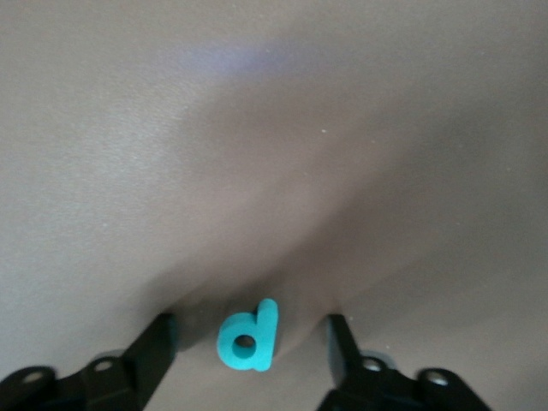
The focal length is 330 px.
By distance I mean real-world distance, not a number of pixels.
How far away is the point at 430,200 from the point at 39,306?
175mm

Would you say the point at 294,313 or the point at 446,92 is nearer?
the point at 446,92

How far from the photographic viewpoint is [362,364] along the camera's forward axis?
0.11m

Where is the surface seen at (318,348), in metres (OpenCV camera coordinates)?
(0.020, 0.065, 0.152)

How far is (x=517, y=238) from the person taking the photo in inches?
5.58

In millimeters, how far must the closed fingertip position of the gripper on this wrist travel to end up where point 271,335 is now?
24

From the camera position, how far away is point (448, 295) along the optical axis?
0.484ft

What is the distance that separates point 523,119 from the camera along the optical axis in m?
0.13

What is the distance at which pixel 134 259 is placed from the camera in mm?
140

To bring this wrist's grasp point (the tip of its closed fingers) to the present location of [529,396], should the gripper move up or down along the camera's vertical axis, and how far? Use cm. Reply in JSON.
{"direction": "down", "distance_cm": 3.3}

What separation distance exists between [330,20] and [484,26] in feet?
0.19

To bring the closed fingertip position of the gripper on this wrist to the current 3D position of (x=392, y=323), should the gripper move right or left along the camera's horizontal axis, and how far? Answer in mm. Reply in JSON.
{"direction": "right", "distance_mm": 64}

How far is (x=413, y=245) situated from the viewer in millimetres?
141

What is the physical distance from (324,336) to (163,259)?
0.08 m

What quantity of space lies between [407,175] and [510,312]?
0.08 meters

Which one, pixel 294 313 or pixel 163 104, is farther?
pixel 294 313

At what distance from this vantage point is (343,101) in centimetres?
12.7

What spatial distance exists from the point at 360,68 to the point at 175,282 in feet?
0.38

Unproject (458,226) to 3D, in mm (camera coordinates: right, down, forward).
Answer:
(77, 8, 140)

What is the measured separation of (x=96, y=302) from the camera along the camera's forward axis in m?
0.14

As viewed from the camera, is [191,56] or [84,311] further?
[84,311]

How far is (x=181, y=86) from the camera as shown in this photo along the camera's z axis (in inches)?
4.91

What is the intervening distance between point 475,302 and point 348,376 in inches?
3.19

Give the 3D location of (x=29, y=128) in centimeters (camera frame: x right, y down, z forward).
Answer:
(-9.6, -3.1, 12.7)

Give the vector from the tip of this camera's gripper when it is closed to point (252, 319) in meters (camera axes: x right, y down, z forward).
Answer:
(0.000, -0.011, -0.021)
